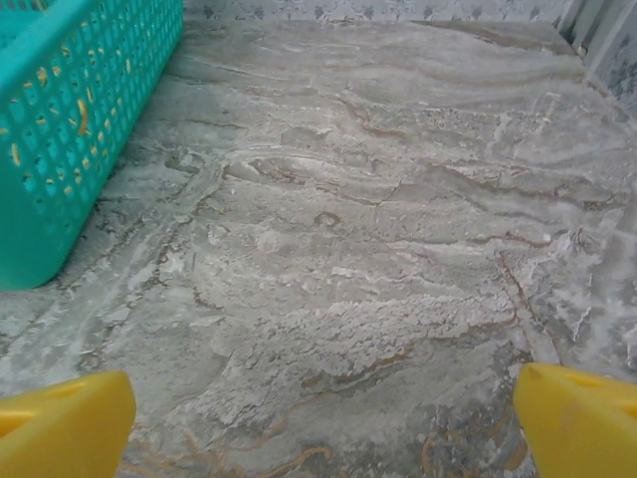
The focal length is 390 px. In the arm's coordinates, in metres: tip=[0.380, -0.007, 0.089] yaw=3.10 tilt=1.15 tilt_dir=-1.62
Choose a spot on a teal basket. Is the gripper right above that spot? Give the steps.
Teal basket: pixel (83, 62)
Where the gripper would land: (320, 455)
Gap right in the picture ≈ -0.107 m
Gap up in the picture ≈ 0.143 m
Picture right, in the arm's axes = (cos(yaw), sin(yaw)) = (cos(3.10), sin(3.10)) = (-0.999, 0.042)
Picture up, in the arm's axes = (-sin(yaw), cos(yaw)) = (-0.042, -0.999)
Move = gap right × picture right + gap up × picture up = -0.107 × (-0.999, 0.042) + 0.143 × (-0.042, -0.999) = (0.101, -0.147) m
Target = tip + move = (0.380, -0.007) + (0.101, -0.147) = (0.481, -0.154) m
Length of the move = √(0.101² + (-0.147)²) = 0.178 m
Lined up (within 0.02 m)? 0.178 ≥ 0.02, so no
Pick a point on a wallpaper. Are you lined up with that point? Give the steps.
Wallpaper: pixel (359, 14)
Where the gripper would land: (320, 455)
Gap right in the picture ≈ 0.046 m
Gap up in the picture ≈ 0.408 m
Picture right, in the arm's axes = (cos(yaw), sin(yaw)) = (cos(3.10), sin(3.10)) = (-0.999, 0.042)
Picture up, in the arm's axes = (-sin(yaw), cos(yaw)) = (-0.042, -0.999)
Move = gap right × picture right + gap up × picture up = 0.046 × (-0.999, 0.042) + 0.408 × (-0.042, -0.999) = (-0.063, -0.406) m
Target = tip + move = (0.380, -0.007) + (-0.063, -0.406) = (0.317, -0.413) m
Length of the move = √((-0.063)² + (-0.406)²) = 0.411 m
Lined up (within 0.02 m)? 0.411 ≥ 0.02, so no
